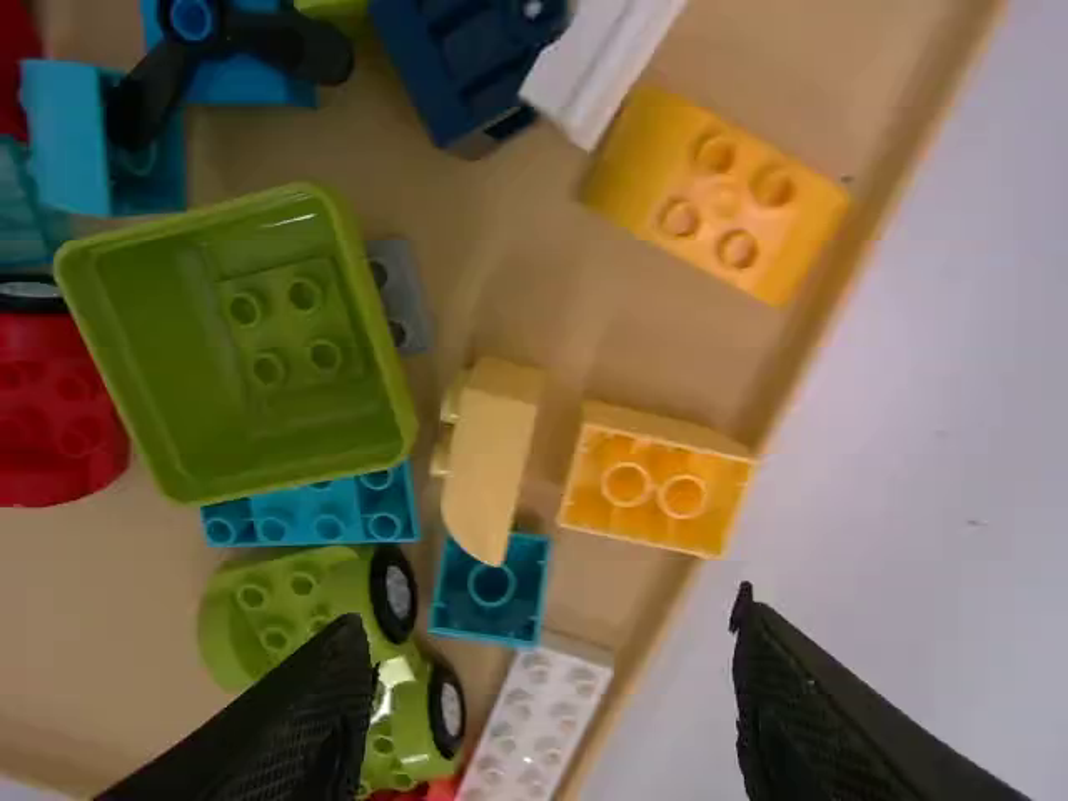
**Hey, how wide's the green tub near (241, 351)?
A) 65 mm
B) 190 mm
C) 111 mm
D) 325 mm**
A

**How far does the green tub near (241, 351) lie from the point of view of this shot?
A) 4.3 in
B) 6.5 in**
B

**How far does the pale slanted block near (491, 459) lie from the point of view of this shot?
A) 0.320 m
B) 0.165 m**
B

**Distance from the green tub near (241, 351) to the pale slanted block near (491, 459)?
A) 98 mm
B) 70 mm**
B

